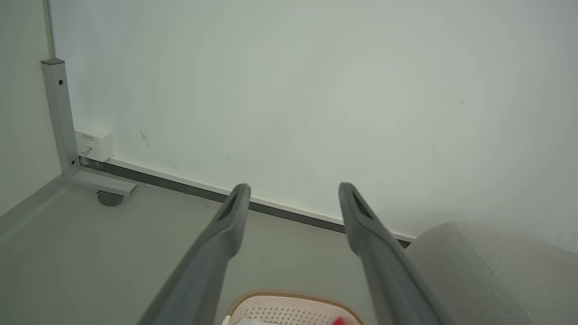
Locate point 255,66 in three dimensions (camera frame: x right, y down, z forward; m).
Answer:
(-0.087, -0.282, 0.579)

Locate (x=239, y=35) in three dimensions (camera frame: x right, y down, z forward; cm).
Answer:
(-12.3, -34.3, 54.3)

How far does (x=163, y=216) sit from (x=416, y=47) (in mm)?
861

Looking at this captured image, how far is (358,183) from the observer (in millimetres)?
774

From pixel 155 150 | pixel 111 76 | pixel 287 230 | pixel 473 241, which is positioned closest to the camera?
pixel 473 241

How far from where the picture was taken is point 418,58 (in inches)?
22.32

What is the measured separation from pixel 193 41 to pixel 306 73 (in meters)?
0.30

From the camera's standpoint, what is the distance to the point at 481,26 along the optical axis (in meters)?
0.52

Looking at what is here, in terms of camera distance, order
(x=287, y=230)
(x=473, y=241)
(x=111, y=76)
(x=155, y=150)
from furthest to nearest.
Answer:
(x=287, y=230) → (x=155, y=150) → (x=111, y=76) → (x=473, y=241)

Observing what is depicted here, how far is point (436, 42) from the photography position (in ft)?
1.79

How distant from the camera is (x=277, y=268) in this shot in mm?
670

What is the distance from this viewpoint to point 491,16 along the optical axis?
509 millimetres

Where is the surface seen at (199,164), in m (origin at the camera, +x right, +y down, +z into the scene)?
(-0.298, -0.029, 0.733)

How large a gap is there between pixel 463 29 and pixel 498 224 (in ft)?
2.60

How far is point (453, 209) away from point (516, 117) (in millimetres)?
374

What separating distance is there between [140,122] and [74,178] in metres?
0.23

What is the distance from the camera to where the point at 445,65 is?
57.4 centimetres

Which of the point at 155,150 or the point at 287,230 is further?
the point at 287,230

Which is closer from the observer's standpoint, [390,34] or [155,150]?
[390,34]

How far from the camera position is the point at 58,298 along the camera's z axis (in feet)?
1.41

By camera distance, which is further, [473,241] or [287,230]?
[287,230]

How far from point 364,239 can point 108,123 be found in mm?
838

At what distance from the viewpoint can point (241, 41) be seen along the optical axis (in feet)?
1.80
